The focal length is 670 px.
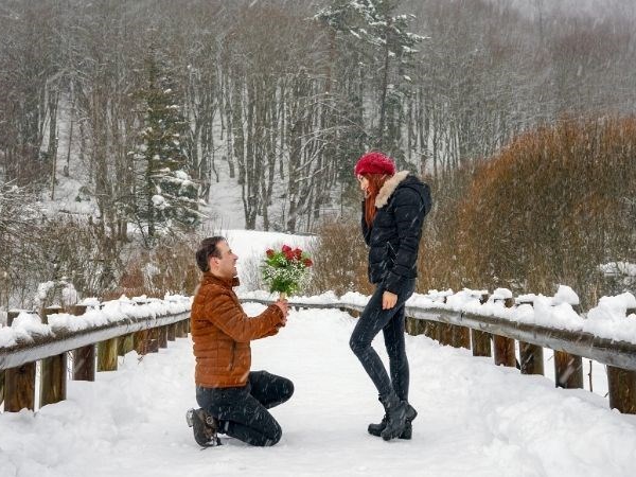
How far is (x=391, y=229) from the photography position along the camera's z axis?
15.3 feet

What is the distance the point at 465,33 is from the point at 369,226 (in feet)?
192

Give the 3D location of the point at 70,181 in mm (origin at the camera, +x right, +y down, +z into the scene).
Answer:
(-19978, -4577, 53688)

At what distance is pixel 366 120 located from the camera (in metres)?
55.9

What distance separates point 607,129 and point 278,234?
23.7 metres

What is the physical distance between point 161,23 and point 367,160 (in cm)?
5622

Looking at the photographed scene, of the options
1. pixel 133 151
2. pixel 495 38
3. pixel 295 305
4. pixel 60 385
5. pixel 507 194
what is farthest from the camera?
pixel 495 38

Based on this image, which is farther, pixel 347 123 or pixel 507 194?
pixel 347 123

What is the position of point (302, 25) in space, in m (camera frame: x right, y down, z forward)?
(-1.22, -16.84, 52.93)

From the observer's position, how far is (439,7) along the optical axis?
63746mm

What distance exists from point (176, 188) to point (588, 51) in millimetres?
38945

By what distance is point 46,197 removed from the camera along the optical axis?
161 ft

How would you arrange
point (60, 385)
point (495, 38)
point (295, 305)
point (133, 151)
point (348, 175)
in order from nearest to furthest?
1. point (60, 385)
2. point (295, 305)
3. point (133, 151)
4. point (348, 175)
5. point (495, 38)

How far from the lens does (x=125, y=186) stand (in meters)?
40.7

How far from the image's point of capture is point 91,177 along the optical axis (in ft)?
134

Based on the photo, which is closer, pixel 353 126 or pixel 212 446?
pixel 212 446

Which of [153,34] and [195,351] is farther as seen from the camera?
[153,34]

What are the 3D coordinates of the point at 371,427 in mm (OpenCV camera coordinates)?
(375, 1325, 4685)

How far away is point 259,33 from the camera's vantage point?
5298 centimetres

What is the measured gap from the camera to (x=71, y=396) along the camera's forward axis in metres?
5.07

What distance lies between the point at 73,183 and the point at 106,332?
166 ft

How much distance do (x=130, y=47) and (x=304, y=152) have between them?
52.4ft

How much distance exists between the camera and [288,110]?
53600 mm
